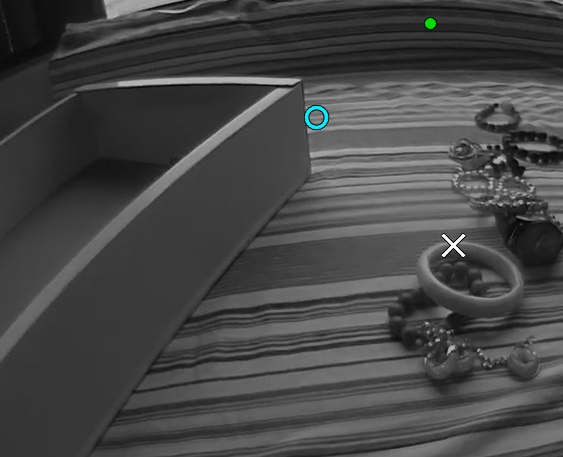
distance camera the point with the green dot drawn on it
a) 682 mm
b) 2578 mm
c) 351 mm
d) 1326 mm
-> a) 682 mm
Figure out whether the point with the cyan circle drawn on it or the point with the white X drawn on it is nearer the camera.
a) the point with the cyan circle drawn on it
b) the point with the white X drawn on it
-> b) the point with the white X drawn on it
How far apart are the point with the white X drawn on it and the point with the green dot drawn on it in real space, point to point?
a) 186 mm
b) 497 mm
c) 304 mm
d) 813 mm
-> b) 497 mm
